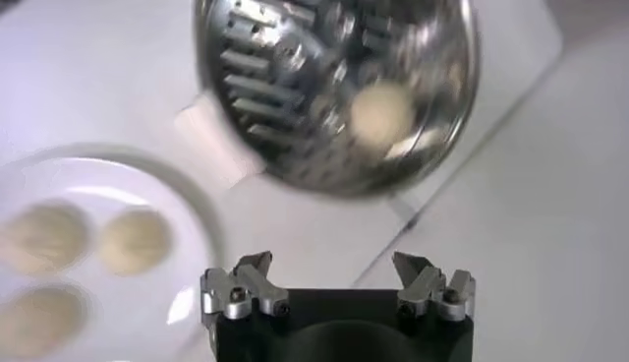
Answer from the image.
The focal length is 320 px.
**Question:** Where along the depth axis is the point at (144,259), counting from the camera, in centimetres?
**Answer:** 44.0 cm

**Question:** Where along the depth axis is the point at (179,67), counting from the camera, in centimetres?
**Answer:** 45.0 cm

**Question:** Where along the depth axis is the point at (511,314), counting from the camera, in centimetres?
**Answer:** 63.3 cm

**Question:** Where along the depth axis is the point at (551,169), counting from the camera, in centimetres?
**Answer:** 65.3 cm

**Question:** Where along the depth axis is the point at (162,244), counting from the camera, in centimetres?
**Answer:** 44.5 cm

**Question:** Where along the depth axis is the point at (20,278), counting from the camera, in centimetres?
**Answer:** 40.1 cm

